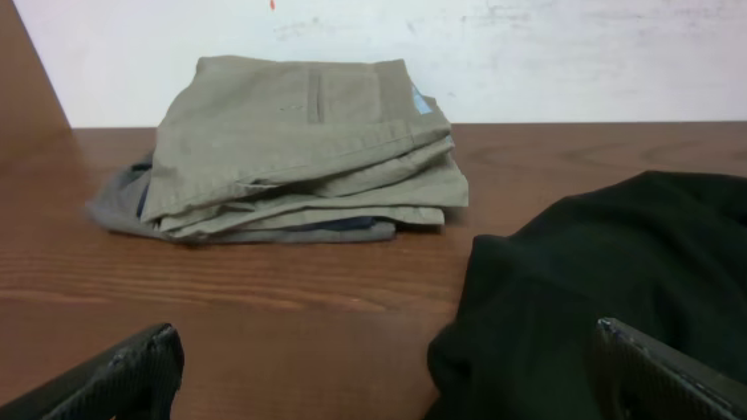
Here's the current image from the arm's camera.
What forward advance puts the fingertips level with the black cloth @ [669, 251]?
=> About 169 millimetres.
Relative to the hand, does the black cloth fall on the left or right?
=> For the black cloth, it's right.
